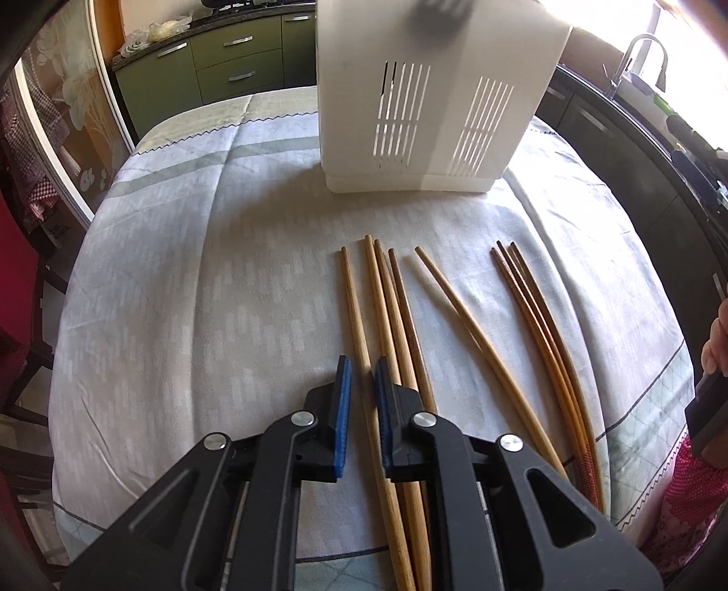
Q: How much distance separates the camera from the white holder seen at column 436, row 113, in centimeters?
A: It's about 12.8 centimeters away.
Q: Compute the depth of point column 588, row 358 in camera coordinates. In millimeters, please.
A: Roughly 138 millimeters.
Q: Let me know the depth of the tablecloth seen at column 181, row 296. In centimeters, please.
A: It's 13.9 centimeters away.
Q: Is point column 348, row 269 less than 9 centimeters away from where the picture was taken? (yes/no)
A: No
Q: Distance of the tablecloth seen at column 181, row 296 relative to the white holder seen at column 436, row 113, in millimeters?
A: It's about 179 millimeters.
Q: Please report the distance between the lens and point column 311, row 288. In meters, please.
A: It's about 0.147 meters away.
